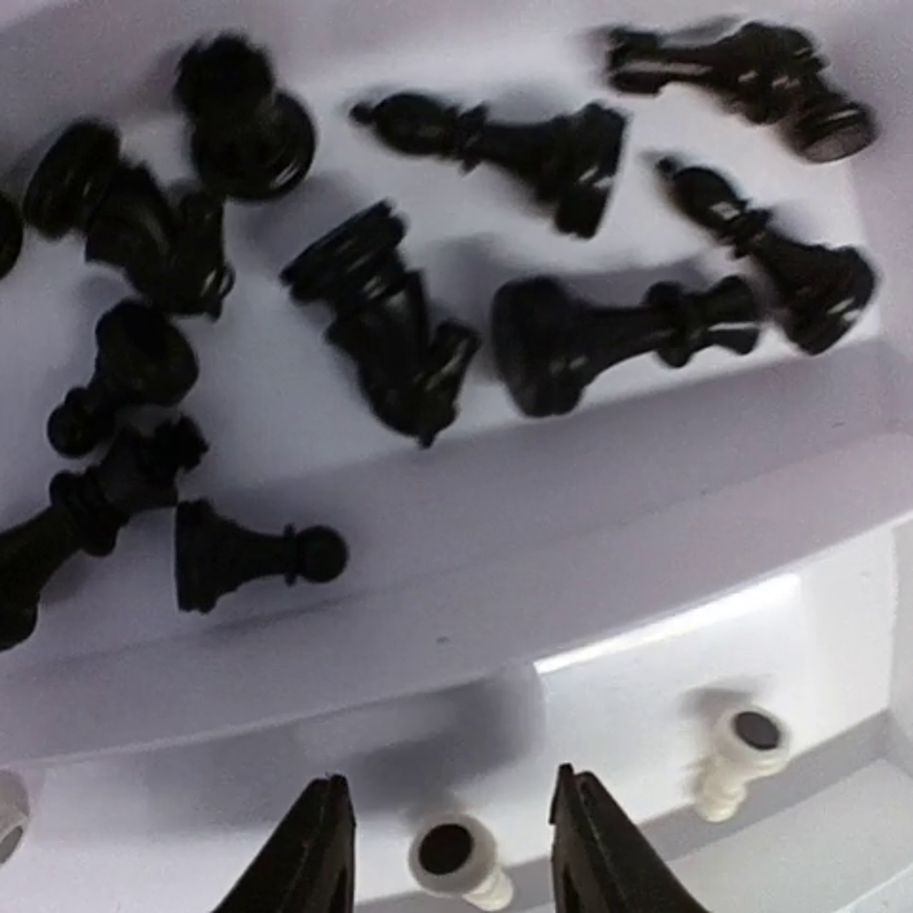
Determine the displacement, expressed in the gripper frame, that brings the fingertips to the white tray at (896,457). That's 74 mm to the right, 50 mm up and 20 mm forward.
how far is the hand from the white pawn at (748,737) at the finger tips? Roughly 59 mm.
